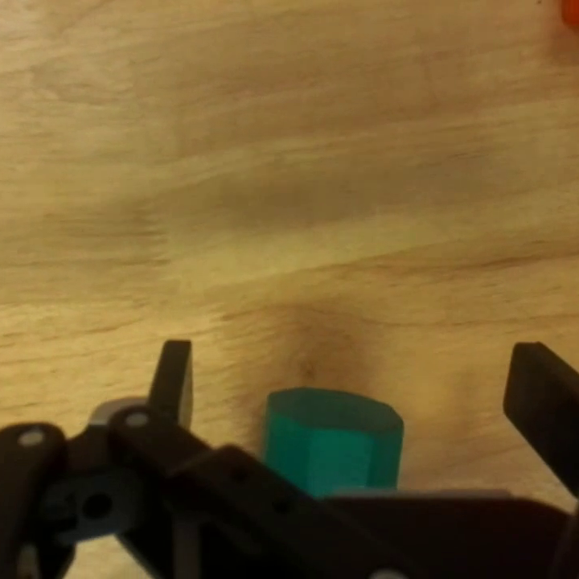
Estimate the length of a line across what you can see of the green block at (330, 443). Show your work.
Real span ≈ 3.7 cm
Endpoints: (262, 437), (401, 451)
Span in the image = √((401 − 262)² + (451 − 437)²) = 140 px
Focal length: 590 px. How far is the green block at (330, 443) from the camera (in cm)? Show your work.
Distance from the camera = focal length × real span ÷ span in the image = 590 × 3.7 ÷ 140 = 15.6 cm
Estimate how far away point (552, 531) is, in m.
0.09
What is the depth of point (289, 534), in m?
0.08
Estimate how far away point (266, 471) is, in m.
0.09
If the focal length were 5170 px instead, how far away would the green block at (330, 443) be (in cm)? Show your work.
Distance from the camera = focal length × real span ÷ span in the image = 5170 × 3.7 ÷ 140 = 136.6 cm
